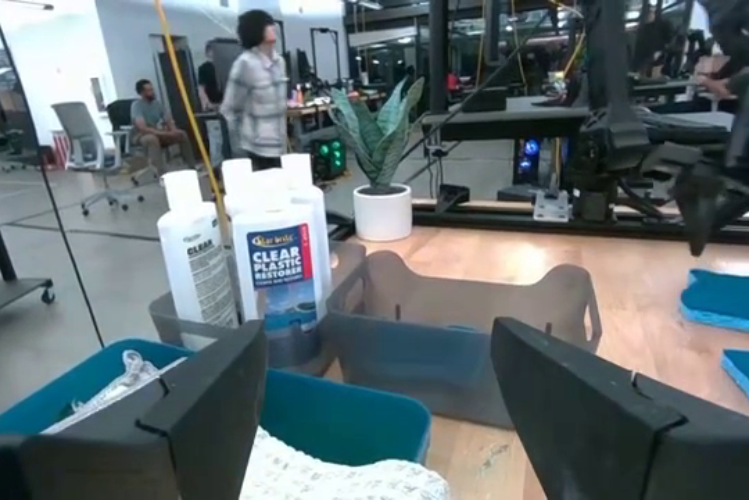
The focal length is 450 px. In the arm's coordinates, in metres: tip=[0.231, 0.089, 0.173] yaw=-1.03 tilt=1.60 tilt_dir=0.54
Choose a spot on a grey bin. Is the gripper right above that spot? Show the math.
Grey bin: at (470, 334)
Where the gripper would land: below the picture
Error right in the picture ~ 0.069 m
Error up in the picture ~ 0.166 m
Picture right, in the arm's axes = (cos(yaw), sin(yaw)) = (cos(-1.03), sin(-1.03)) = (0.515, -0.857)
Picture up, in the arm's axes = (-sin(yaw), cos(yaw)) = (0.857, 0.515)
Move = error right * picture right + error up * picture up = 0.069 * (0.515, -0.857) + 0.166 * (0.857, 0.515) = (0.178, 0.026) m
New position = tip + move = (0.231, 0.089) + (0.178, 0.026) = (0.409, 0.115) m
Distance to move = sqrt(0.178**2 + 0.026**2) = 0.180 m
Lined up (within 0.02 m)? 0.180 >= 0.02, so no
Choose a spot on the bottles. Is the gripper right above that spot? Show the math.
Bottles: at (264, 250)
Where the gripper would land: below the picture
Error right in the picture ~ -0.070 m
Error up in the picture ~ 0.227 m
Picture right, in the arm's axes = (cos(yaw), sin(yaw)) = (cos(-1.03), sin(-1.03)) = (0.515, -0.857)
Picture up, in the arm's axes = (-sin(yaw), cos(yaw)) = (0.857, 0.515)
Move = error right * picture right + error up * picture up = -0.070 * (0.515, -0.857) + 0.227 * (0.857, 0.515) = (0.158, 0.177) m
New position = tip + move = (0.231, 0.089) + (0.158, 0.177) = (0.389, 0.266) m
Distance to move = sqrt(0.158**2 + 0.177**2) = 0.237 m
Lined up (within 0.02 m)? 0.237 >= 0.02, so no
